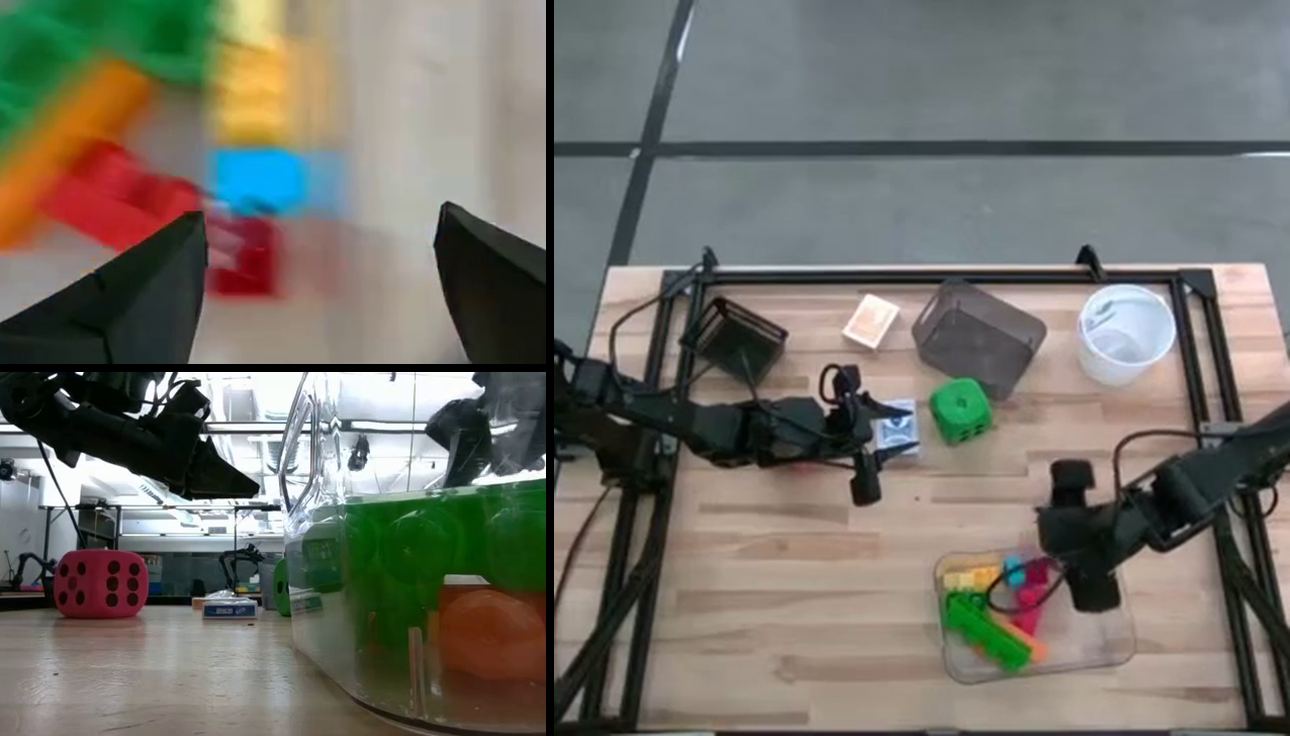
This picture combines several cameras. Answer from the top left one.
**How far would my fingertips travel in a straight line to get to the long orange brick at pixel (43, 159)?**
13.1 cm

